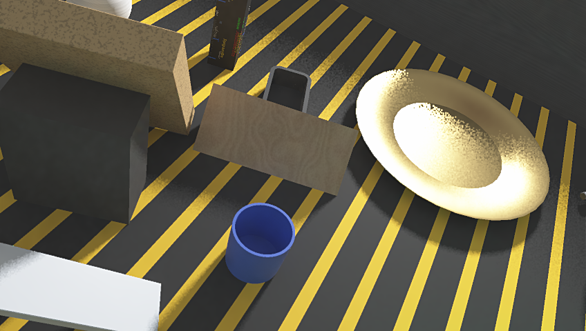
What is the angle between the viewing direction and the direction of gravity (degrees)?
44
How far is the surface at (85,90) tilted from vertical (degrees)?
90
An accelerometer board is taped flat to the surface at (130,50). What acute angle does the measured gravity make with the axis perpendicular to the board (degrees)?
33
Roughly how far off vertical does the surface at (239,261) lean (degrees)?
2
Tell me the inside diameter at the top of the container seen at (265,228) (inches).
2
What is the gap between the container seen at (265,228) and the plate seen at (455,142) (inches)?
6
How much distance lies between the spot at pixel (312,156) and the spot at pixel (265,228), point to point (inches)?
4
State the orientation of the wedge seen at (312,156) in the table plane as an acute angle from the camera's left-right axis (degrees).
11
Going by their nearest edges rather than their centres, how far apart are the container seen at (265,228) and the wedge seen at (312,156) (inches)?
3
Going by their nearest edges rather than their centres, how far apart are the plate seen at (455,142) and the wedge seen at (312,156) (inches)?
1
